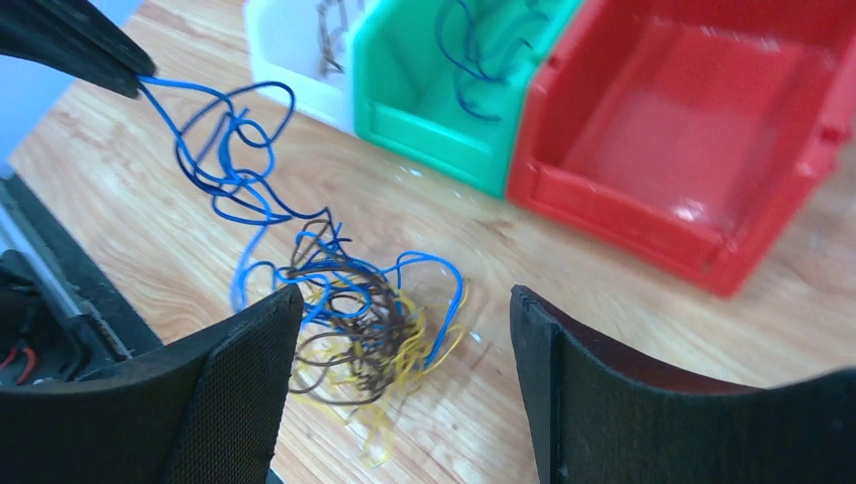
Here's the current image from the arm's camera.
Q1. The red bin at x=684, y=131 left of the gripper? Return a boolean.
A1. False

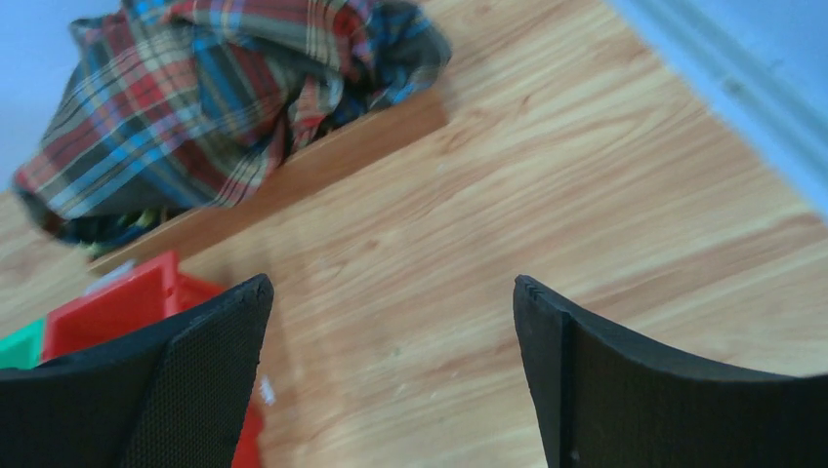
Q2. The plaid cloth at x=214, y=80 left of the gripper? Return a boolean.
A2. True

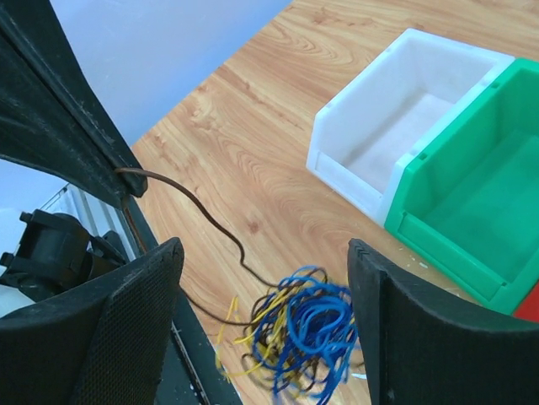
Q3. The white bin at x=389, y=113 left of the gripper? Return a boolean.
A3. False

